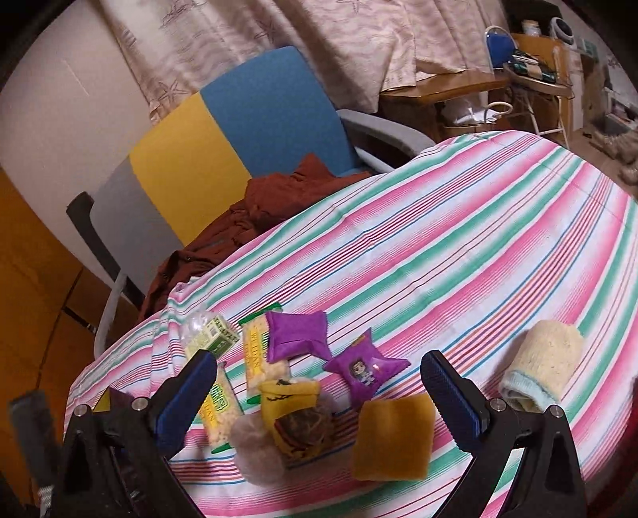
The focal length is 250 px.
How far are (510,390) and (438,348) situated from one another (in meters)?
0.08

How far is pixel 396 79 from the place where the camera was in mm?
610

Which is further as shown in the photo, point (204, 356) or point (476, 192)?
point (476, 192)

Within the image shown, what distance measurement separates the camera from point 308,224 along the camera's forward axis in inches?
14.13

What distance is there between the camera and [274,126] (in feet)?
2.29

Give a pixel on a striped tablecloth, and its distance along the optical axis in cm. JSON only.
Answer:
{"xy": [459, 247], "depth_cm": 23.5}

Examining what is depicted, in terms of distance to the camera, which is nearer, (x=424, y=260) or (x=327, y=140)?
(x=424, y=260)

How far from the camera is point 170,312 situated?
35.8 cm

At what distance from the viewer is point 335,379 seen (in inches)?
8.33

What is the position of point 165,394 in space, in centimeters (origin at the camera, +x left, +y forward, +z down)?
(5.4, 6.8, 4.1)

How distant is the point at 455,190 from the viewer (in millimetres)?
282

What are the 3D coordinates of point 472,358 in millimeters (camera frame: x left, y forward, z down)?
(-129, 167, 66)

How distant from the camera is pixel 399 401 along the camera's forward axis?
149 millimetres

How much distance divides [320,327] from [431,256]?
0.460 feet

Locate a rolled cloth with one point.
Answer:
(542, 371)

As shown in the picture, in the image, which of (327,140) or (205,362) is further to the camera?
(327,140)

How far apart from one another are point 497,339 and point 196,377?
8.55 inches

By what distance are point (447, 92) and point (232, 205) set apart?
795 mm

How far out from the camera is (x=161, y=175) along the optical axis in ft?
2.32
